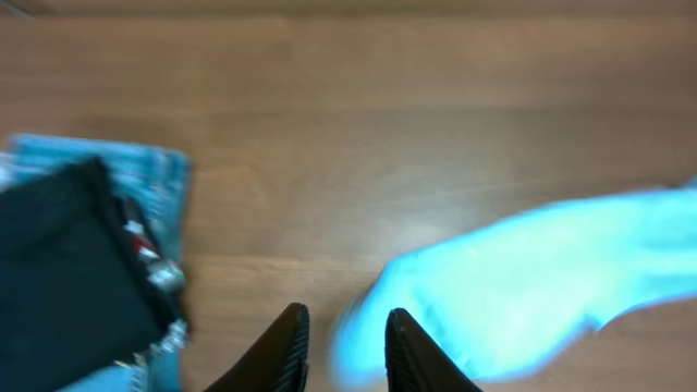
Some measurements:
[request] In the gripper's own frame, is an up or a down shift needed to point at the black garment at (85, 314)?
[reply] down
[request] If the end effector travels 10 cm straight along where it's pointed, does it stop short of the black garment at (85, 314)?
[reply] yep
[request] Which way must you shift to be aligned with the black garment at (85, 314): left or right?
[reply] left
